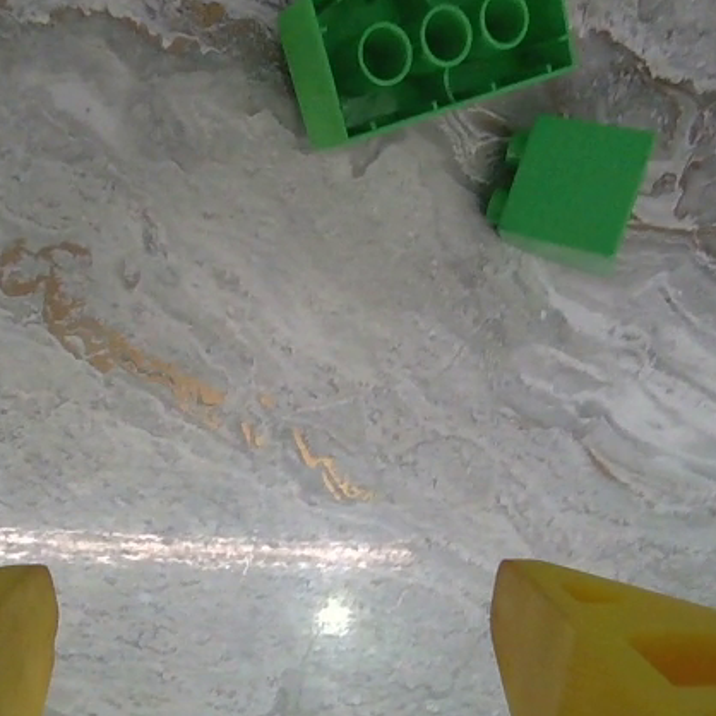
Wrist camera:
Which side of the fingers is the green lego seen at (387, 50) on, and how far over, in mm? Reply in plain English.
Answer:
With respect to the gripper tips, the lateral displacement of the green lego seen at (387, 50) is 26 mm right.
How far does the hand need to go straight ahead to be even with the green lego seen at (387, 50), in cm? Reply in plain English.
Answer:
The remaining forward travel before the fingers are even with the green lego seen at (387, 50) is 9.5 cm.
